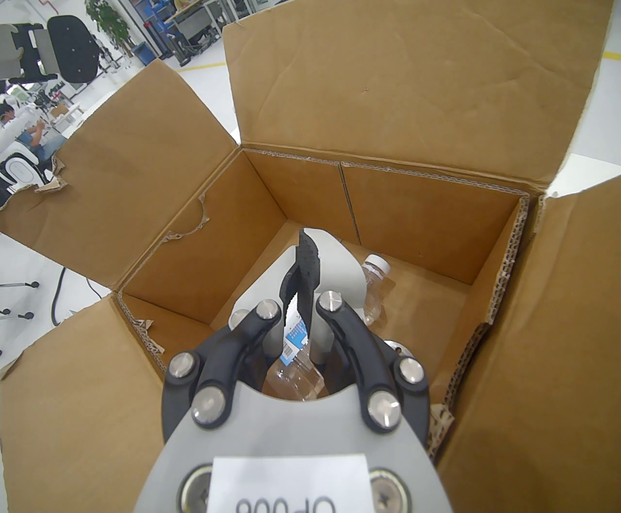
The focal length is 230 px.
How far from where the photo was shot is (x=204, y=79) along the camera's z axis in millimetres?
3135

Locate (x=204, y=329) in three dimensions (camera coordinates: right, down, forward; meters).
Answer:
(-0.134, 0.113, 0.322)

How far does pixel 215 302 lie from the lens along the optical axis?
0.355 meters

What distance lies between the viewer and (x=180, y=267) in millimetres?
292

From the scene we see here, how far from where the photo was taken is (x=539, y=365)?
0.079m

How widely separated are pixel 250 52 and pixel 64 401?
0.340m

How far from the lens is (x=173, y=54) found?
407.0 centimetres

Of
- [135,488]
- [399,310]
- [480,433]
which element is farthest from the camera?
[399,310]

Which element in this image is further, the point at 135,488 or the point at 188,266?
the point at 188,266

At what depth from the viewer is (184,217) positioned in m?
0.279

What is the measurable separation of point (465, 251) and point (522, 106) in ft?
0.428

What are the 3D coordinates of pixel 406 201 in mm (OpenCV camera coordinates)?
(96, -43, 207)

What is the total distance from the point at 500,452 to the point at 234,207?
32.9 centimetres

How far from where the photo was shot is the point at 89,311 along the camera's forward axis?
21.9 centimetres

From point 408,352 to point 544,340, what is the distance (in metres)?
0.182

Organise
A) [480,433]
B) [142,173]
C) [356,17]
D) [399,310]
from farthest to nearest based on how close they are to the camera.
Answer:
[399,310]
[142,173]
[356,17]
[480,433]

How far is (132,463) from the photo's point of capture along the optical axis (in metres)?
0.127

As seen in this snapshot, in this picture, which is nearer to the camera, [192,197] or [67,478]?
[67,478]

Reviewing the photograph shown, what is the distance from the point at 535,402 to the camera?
0.072m

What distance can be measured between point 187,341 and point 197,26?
224.20 inches

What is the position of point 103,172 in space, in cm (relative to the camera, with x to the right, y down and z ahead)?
(-19.2, -7.5, 21.8)

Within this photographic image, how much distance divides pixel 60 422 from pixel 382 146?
1.025ft

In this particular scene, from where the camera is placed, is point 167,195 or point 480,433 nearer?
point 480,433
